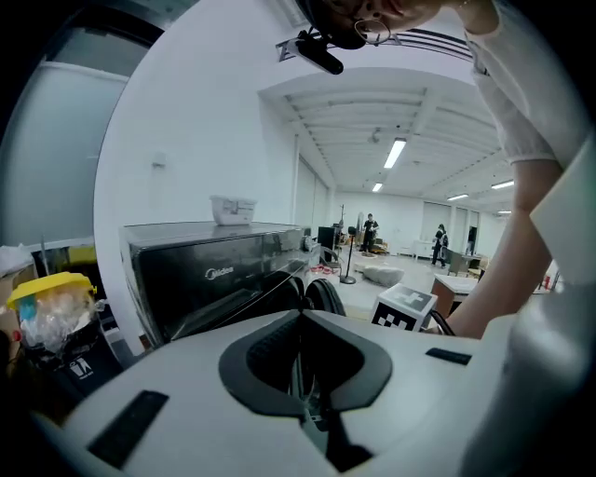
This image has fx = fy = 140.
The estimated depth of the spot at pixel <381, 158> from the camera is 2.8 meters.
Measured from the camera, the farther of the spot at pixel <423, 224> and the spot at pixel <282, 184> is the spot at pixel <423, 224>.
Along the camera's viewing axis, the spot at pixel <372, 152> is 2.6 meters out.
